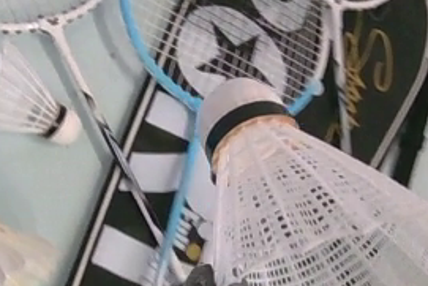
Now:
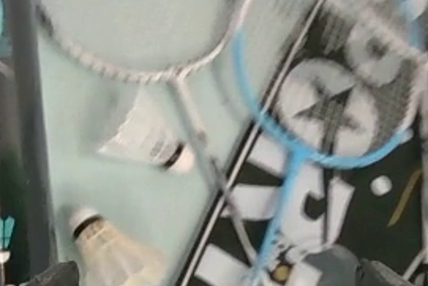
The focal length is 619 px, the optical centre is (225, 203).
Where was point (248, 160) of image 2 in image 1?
[145, 123]
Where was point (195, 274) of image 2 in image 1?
[92, 260]
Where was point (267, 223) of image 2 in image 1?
[173, 195]
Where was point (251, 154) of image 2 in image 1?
[149, 115]
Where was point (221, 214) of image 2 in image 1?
[119, 187]
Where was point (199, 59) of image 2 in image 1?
[79, 5]
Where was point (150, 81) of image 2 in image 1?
[20, 33]
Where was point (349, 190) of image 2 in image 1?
hidden
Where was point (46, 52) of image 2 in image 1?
out of view
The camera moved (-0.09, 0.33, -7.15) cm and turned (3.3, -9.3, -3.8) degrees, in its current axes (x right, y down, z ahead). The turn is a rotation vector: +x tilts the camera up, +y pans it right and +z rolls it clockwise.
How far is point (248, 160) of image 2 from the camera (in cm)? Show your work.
Same point in image 1: (145, 123)
Lens distortion: small
With the camera's turn undone = (145, 123) rotated by (-3.3, 9.3, 3.8) degrees = (250, 158)
Disparity in x = 250 − 248 = 2 px, too small to triangulate
Depth ≈ 53.8 cm
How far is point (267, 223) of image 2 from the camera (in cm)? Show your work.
Same point in image 1: (173, 195)
Lens distortion: small
With the camera's turn undone = (173, 195) rotated by (-3.3, 9.3, 3.8) degrees = (273, 231)
Disparity in y = 231 − 223 = 8 px, too small to triangulate
Depth ≈ 52.8 cm
